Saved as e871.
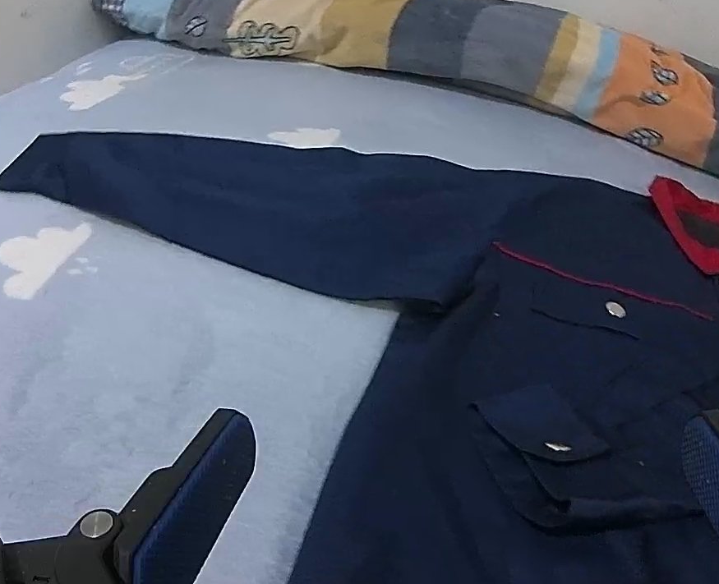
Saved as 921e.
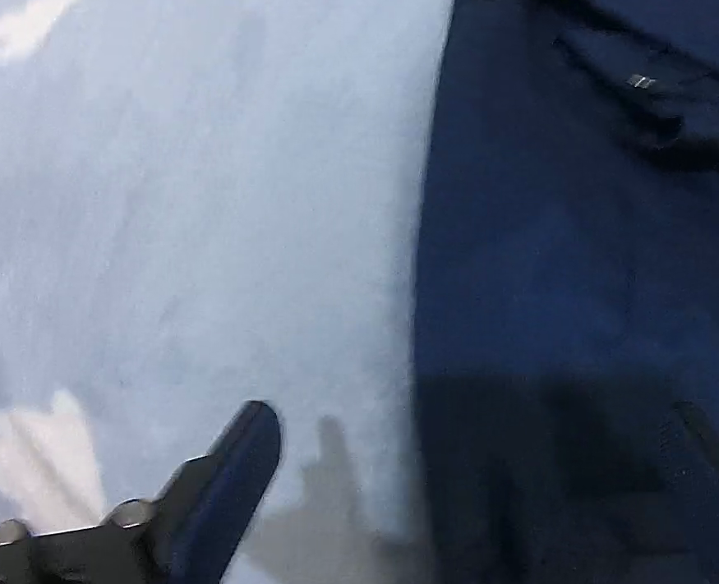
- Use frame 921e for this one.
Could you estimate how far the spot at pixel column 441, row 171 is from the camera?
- That's 18.9 cm.
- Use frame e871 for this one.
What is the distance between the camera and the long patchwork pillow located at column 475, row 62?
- It's roughly 63.0 cm from the lens.
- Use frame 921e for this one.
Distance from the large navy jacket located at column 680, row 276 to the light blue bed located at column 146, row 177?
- Close to 21.9 cm.
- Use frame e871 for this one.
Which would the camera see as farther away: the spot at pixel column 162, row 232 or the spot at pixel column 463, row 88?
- The spot at pixel column 463, row 88 is the more distant one.
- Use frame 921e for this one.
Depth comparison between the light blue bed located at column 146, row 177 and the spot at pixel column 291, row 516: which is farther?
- the light blue bed located at column 146, row 177
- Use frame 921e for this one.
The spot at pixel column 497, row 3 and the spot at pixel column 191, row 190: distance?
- Somewhere around 20.0 cm.
